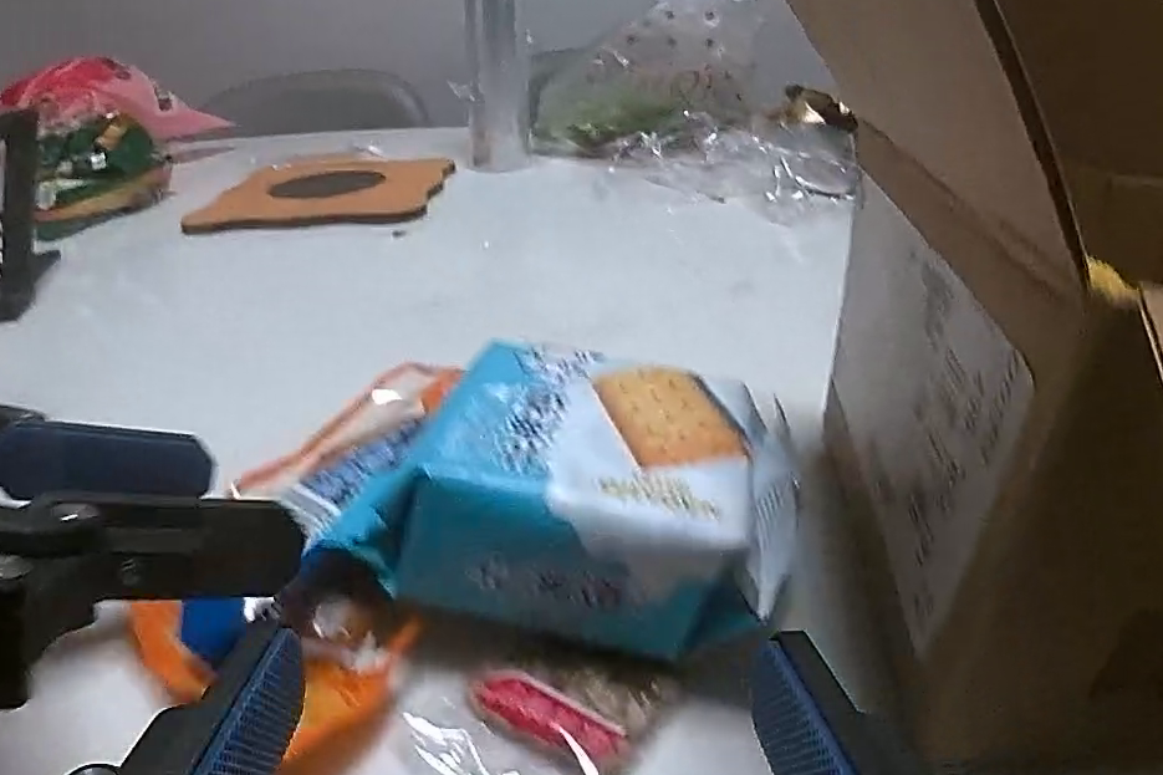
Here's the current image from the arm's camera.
The light blue cracker pack is approximately 8.3 centimeters in width.
Relative to the camera, the light blue cracker pack sits at a depth of 15.0 centimeters.
